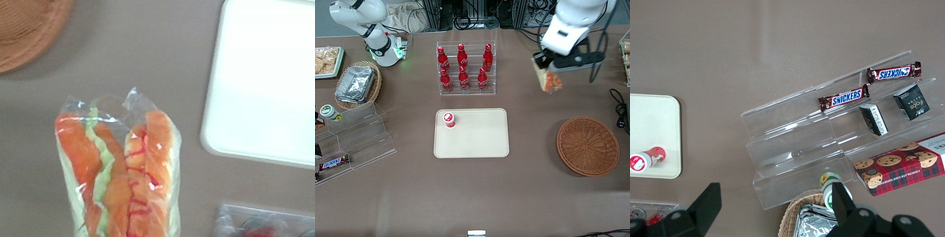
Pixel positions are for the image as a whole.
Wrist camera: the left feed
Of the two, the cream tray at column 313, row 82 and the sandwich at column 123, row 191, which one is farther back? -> I'd go with the cream tray.
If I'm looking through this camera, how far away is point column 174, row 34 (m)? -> 0.608 metres.
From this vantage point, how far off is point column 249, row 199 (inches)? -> 26.0 inches.
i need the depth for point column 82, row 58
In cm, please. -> The camera is 62.3 centimetres from point column 82, row 58.
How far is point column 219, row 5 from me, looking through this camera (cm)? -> Roughly 59.5 centimetres.
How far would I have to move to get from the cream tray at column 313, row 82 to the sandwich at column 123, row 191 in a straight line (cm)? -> Around 54.9 centimetres.
